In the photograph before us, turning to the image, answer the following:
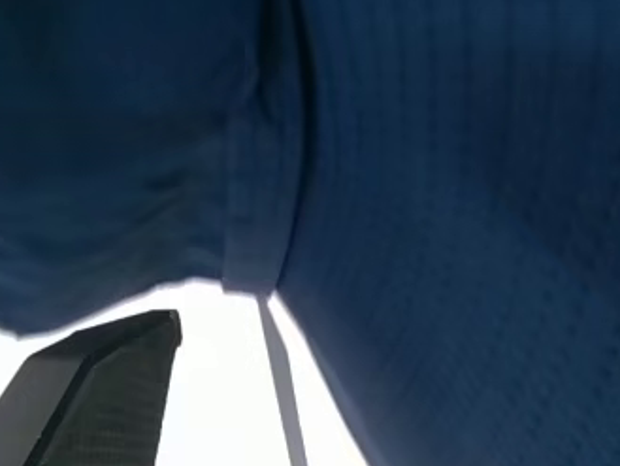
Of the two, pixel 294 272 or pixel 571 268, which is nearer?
pixel 571 268

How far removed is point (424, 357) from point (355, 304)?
0.113ft

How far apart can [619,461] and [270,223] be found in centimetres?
11.8

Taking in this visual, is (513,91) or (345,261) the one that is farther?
(345,261)

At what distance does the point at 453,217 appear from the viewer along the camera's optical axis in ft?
0.413

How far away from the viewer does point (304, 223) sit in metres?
0.198

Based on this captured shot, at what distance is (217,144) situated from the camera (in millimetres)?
182

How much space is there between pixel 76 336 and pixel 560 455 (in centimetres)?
7.8

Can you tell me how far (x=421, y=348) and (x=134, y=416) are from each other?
8.5cm

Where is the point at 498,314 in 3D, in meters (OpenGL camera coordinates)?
(0.031, -0.014, -0.121)

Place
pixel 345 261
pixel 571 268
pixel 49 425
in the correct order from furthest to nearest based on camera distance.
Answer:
1. pixel 345 261
2. pixel 571 268
3. pixel 49 425

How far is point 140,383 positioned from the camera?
87 millimetres

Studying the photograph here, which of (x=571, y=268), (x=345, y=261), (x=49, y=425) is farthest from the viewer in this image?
(x=345, y=261)

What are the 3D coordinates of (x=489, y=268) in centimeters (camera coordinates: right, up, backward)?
(2.9, -0.6, -11.9)

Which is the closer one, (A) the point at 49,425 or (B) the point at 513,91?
(A) the point at 49,425

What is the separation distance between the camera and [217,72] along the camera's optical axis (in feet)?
0.548

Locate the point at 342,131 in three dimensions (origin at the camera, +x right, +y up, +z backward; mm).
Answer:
(7, 22, -164)

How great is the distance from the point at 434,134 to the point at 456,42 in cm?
1.9

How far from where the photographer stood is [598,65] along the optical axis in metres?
0.087

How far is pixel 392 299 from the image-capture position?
0.533 feet

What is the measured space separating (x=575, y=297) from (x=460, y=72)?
0.038 meters

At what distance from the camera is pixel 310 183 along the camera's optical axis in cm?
18.8

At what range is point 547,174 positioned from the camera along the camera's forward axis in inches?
3.89
